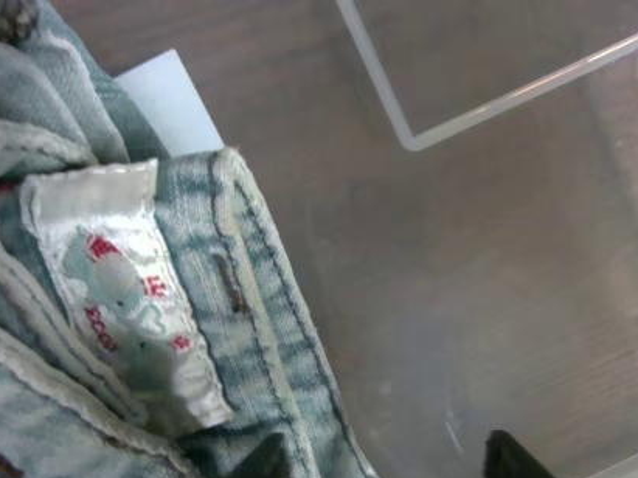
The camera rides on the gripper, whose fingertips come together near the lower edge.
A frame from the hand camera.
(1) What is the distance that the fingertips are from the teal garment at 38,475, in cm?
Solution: 7.4
